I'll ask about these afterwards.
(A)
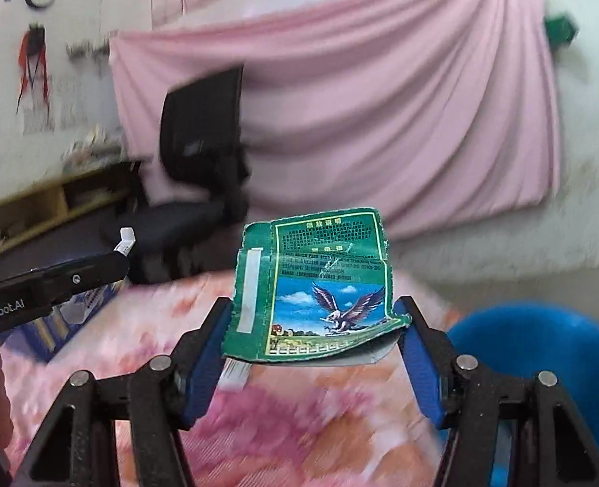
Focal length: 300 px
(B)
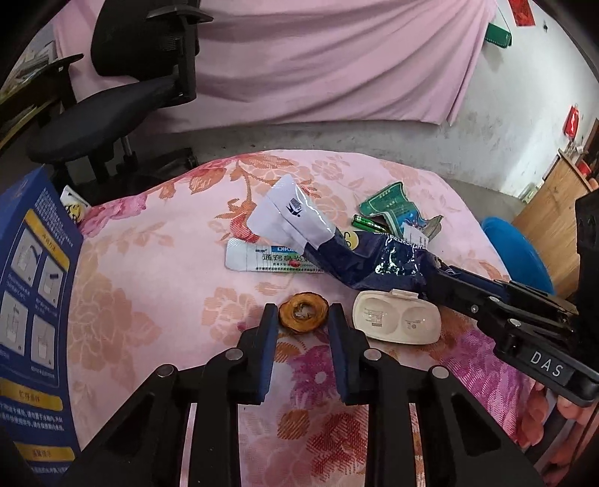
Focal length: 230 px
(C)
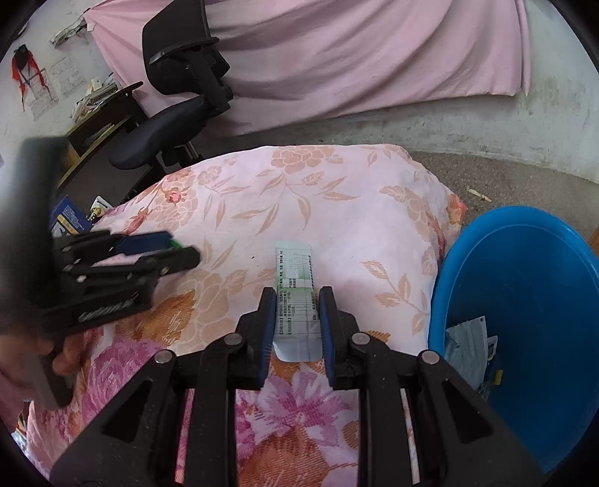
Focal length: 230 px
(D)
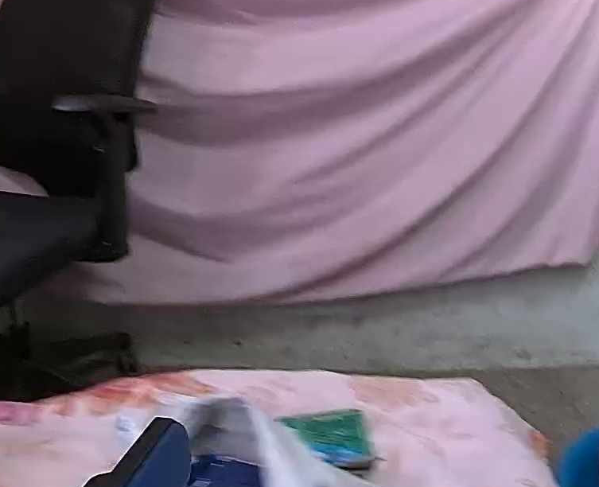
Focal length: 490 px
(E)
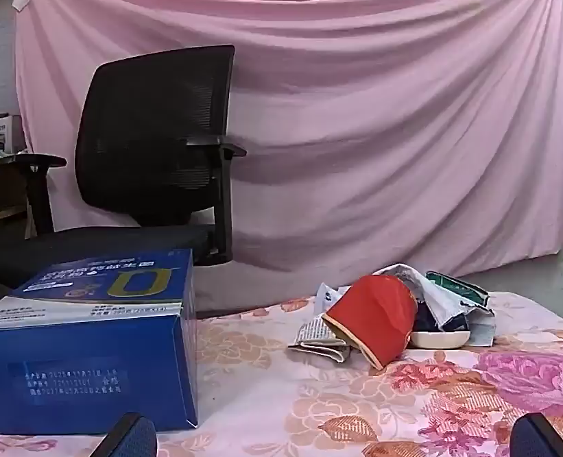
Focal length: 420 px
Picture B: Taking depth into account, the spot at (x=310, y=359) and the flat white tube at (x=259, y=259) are 7.0 cm apart.
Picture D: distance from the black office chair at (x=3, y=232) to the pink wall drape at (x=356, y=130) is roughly 75.2 cm
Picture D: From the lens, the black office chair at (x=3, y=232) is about 66.3 cm away.
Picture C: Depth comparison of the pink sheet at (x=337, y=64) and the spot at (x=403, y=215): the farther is the pink sheet at (x=337, y=64).
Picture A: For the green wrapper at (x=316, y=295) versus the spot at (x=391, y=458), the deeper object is the spot at (x=391, y=458).
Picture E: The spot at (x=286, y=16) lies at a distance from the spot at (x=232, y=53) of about 23.3 cm.
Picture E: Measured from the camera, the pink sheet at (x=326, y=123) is 121.1 cm away.
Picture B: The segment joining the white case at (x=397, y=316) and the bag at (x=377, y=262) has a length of 3.4 cm.
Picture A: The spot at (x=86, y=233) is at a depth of 111.3 cm.
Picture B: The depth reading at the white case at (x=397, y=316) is 12.2 cm.
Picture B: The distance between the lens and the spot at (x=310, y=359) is 10.6 cm.
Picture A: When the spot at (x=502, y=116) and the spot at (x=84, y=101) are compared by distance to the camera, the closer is the spot at (x=502, y=116).
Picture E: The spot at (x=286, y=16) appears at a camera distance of 114.9 cm.
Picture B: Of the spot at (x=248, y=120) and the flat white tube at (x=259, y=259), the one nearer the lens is the flat white tube at (x=259, y=259).
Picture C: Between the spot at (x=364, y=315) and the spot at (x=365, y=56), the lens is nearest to the spot at (x=364, y=315).
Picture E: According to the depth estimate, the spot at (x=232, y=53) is 106.1 cm from the camera.
